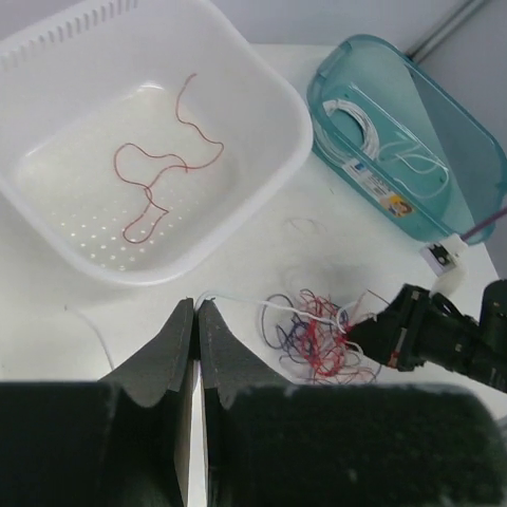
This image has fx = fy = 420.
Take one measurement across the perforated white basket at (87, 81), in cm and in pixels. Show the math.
Actual size ~ 28.9 cm
Edge pixels: (37, 24), (233, 232)
Size in the image = sqrt((233 - 37)**2 + (232 - 24)**2) = 286 px
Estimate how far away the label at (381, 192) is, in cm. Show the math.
Actual size ~ 12.5 cm
Edge pixels: (348, 161), (406, 215)
Size in the image = sqrt((406 - 348)**2 + (215 - 161)**2) = 79 px
Distance from the camera = focal length * actual size / size in the image = 420 * 12.5 / 79 = 66.5 cm
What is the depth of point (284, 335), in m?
0.568
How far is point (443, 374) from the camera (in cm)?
63.4
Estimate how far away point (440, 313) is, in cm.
44.9
